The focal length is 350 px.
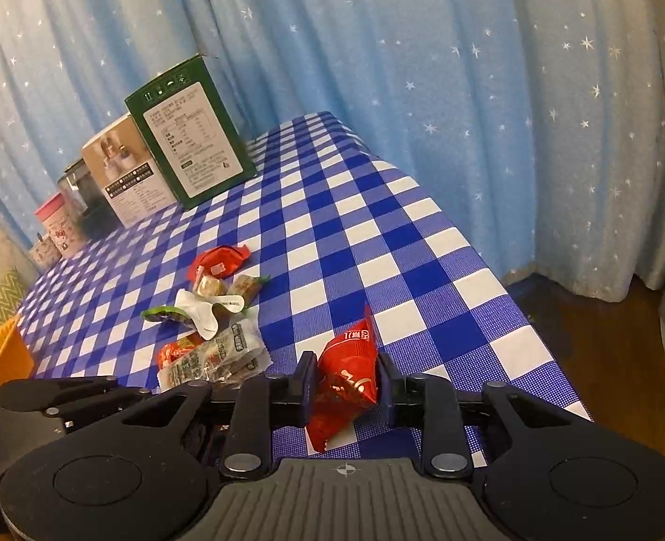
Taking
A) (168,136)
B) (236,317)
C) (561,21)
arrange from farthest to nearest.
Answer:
(561,21)
(168,136)
(236,317)

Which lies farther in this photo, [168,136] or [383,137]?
[383,137]

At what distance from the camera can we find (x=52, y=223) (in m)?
0.59

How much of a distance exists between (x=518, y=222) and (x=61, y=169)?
1.41 meters

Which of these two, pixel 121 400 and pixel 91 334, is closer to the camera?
pixel 121 400

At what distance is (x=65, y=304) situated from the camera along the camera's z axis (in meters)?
0.44

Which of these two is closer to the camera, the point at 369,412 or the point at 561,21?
the point at 369,412

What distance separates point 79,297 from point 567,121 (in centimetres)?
102.1

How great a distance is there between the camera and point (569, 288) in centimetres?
96.0

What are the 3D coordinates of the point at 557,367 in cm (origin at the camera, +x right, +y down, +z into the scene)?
(11.6, 5.0, 15.1)

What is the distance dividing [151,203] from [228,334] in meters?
0.45

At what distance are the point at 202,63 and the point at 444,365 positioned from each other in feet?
1.48

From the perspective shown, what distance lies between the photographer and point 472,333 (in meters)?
0.19

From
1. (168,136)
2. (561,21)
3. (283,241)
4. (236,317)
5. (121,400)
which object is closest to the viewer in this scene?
(121,400)

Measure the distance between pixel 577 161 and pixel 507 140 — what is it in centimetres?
19.0

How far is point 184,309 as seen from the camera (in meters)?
0.26

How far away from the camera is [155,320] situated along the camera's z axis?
29.8 centimetres

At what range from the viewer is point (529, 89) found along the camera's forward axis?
649mm

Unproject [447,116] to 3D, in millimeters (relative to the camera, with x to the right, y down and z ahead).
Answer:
(255, -345, 707)

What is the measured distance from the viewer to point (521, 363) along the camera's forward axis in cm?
16.2

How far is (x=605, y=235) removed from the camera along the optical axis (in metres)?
0.76

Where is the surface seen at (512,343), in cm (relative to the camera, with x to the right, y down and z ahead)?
(9.9, 4.0, 17.3)

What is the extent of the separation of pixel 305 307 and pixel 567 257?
96.9 cm
